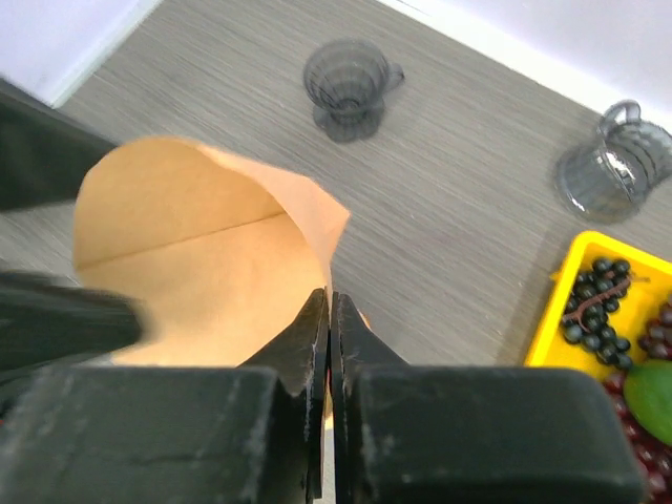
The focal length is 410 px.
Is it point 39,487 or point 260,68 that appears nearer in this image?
point 39,487

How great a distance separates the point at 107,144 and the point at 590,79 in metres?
0.61

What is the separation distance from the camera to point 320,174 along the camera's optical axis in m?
0.55

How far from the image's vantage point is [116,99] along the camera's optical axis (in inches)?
23.52

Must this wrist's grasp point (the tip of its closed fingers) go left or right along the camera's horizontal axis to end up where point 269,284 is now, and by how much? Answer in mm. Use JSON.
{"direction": "left", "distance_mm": 24}

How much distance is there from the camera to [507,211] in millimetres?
518

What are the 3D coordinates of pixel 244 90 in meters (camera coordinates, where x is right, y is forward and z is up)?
(-0.134, 0.588, 0.231)

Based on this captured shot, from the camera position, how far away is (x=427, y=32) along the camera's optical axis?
1.960ft

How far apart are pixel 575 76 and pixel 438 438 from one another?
0.67 meters

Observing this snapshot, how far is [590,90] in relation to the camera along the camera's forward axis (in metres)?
0.56

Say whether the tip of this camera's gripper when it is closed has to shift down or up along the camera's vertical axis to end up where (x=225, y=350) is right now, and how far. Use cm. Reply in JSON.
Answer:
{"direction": "down", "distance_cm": 2.1}

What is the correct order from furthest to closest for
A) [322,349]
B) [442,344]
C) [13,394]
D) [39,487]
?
[442,344], [13,394], [322,349], [39,487]

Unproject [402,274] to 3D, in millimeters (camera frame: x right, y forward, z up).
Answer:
(80, 504, -28)

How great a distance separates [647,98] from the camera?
0.53 m

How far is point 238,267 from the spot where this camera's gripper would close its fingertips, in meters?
0.04

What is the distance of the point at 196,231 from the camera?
0.515 ft

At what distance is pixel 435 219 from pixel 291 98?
0.27 meters

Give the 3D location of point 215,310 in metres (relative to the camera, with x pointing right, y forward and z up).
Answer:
(-0.049, 0.164, -0.023)

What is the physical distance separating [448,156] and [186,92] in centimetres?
38.5

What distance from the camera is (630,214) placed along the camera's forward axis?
48.6cm

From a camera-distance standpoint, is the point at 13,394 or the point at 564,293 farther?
the point at 564,293

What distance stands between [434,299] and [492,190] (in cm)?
16.3

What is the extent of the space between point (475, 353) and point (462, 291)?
2.88 inches

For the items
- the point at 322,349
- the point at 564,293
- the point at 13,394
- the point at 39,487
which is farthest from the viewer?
the point at 564,293

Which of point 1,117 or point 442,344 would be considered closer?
point 1,117

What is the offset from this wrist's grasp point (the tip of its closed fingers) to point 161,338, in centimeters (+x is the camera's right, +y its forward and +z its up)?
(-6.7, 1.4, -1.7)

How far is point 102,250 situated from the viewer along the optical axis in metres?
0.15
